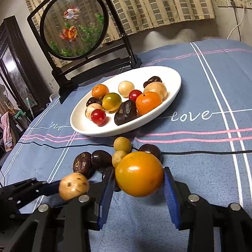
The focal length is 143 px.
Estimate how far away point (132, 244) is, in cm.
11.3
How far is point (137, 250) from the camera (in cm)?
10.7
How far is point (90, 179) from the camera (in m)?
0.200
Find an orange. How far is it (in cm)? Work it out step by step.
Position in the image: (139, 177)
Endpoints: (123, 157), (156, 190)
Size in the image = √((156 − 123)² + (190 − 157)²) = 47 px
Real size ≈ 3.6 cm
Distance = focal length × real size ÷ size in the image = 143 × 3.6 ÷ 47 = 11.0 cm
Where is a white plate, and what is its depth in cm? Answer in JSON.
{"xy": [171, 95], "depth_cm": 22.0}
